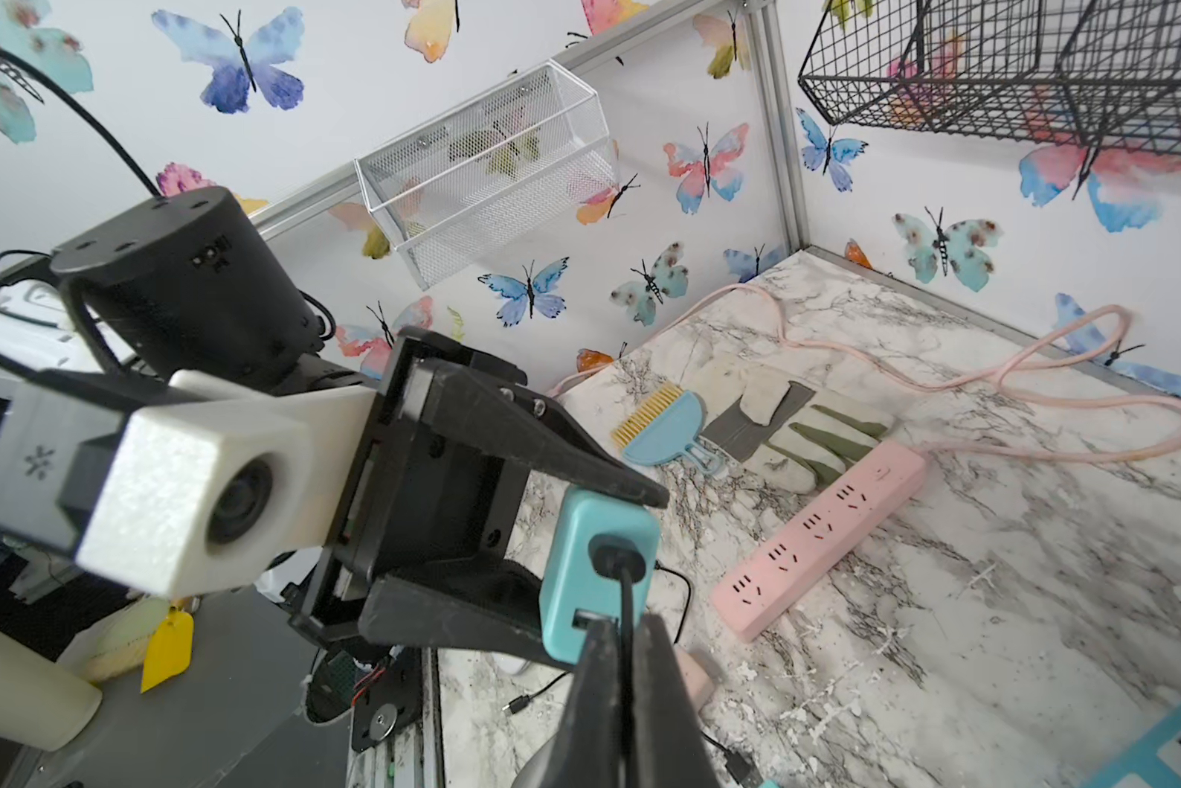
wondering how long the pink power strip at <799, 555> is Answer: 230 millimeters
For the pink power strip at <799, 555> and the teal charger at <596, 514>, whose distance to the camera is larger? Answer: the pink power strip
